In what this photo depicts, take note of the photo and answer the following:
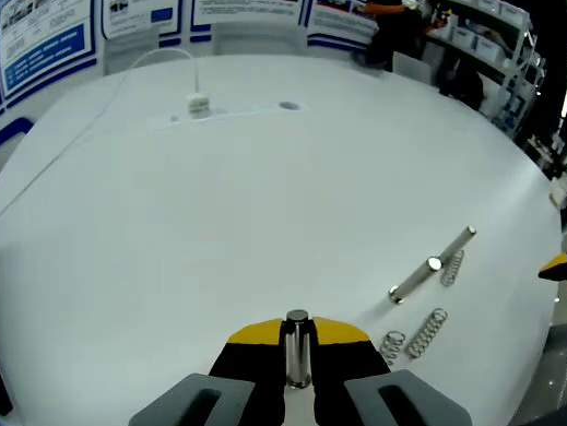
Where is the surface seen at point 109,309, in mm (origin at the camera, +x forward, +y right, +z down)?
(137, -142, 78)

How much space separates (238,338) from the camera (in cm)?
8.5

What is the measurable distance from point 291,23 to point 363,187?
2115 mm

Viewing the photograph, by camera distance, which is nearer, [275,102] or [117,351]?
[117,351]

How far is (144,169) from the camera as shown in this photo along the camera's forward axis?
0.811ft

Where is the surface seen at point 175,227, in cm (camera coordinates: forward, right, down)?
(20.0, -10.1, 1.4)

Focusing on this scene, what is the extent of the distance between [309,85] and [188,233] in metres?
0.506

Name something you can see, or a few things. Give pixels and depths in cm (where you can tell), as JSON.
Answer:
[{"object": "person", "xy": [390, 10]}, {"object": "short metal pin", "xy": [296, 352], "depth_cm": 11.4}]

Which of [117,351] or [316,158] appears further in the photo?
[316,158]

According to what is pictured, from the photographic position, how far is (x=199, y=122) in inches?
13.15

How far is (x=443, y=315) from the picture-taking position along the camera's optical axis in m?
0.166

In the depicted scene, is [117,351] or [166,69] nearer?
[117,351]

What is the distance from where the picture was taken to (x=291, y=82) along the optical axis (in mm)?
531

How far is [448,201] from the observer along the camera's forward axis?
0.286 metres

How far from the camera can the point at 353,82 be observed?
0.652m

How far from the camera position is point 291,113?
392 millimetres

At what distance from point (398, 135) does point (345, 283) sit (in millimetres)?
352

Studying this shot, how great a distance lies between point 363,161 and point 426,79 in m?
1.521
